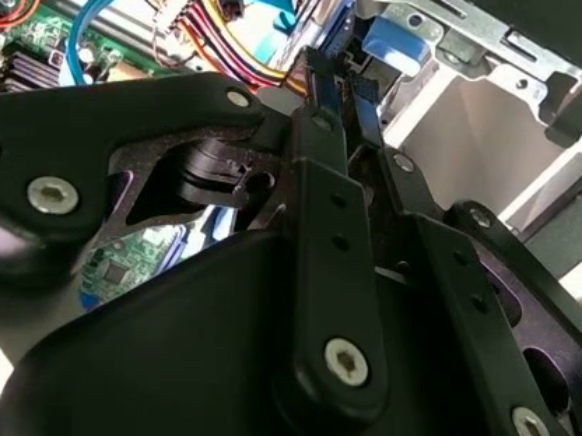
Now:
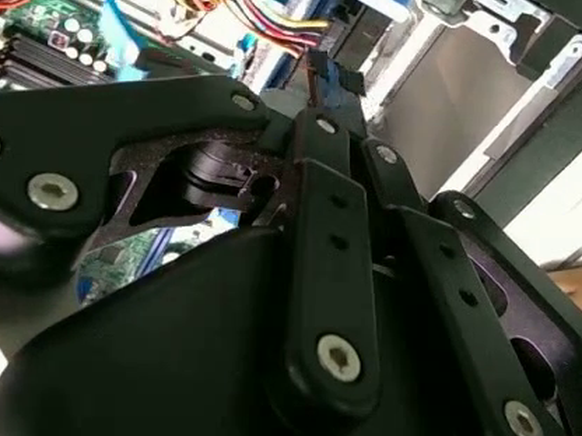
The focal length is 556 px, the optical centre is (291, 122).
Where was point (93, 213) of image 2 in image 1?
on the gripper
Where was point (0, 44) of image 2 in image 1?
out of view
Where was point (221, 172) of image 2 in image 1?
moved
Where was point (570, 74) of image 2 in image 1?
out of view
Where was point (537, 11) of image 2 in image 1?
[573, 70]
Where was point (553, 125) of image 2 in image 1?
out of view
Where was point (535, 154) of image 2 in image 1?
[565, 228]
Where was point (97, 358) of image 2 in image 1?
on the gripper
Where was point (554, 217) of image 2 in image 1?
out of view
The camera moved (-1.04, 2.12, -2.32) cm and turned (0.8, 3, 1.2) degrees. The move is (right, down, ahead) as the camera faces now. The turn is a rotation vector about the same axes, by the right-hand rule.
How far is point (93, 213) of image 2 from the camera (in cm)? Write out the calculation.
Match in image 1: it moves with the camera, so can't triangulate
Depth by eye: about 7.0 cm
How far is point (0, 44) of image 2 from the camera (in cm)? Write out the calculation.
Match in image 1: out of view, so can't triangulate
Depth by eye: about 33.3 cm
